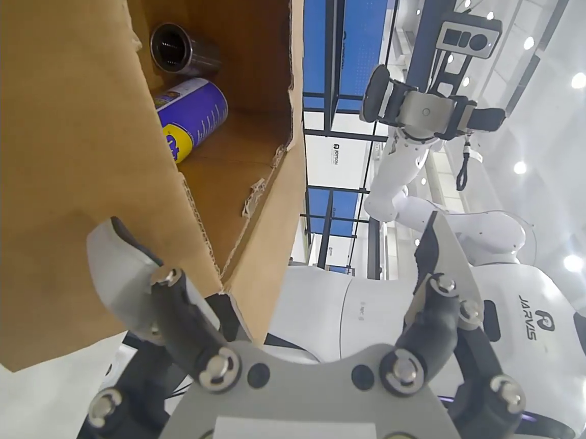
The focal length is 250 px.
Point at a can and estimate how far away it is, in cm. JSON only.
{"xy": [193, 109], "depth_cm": 25.9}
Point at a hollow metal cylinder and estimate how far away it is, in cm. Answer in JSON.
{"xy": [177, 51], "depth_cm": 27.2}
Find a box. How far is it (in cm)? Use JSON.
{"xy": [225, 208], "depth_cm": 23.9}
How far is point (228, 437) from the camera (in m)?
0.045
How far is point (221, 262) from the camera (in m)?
0.200
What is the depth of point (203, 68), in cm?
29.4
